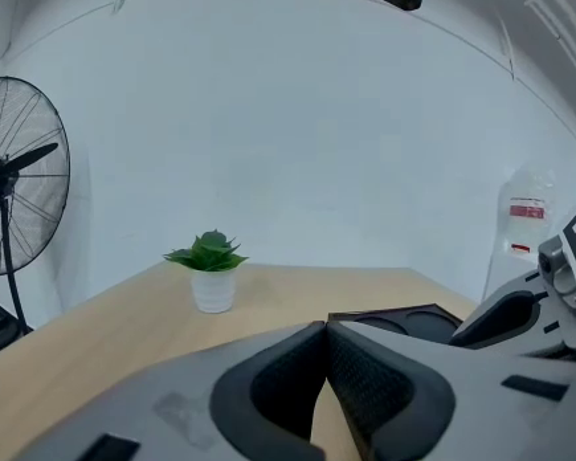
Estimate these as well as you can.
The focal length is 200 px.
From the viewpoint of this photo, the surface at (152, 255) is 28.8 in away.
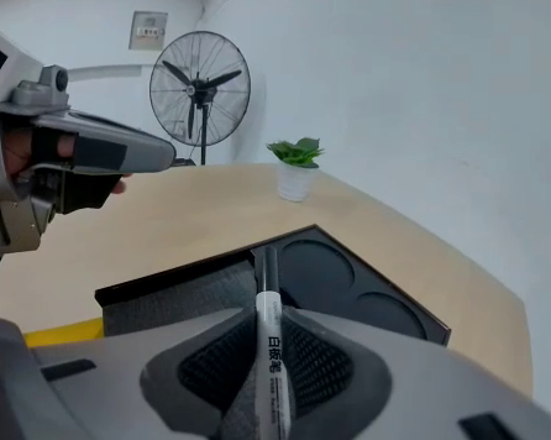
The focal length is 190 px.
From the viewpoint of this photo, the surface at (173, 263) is 9.5 in away.
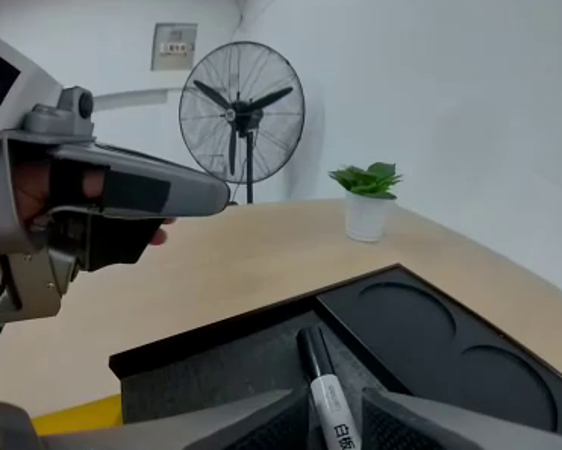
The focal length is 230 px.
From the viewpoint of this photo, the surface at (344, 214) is 23.7 in away.
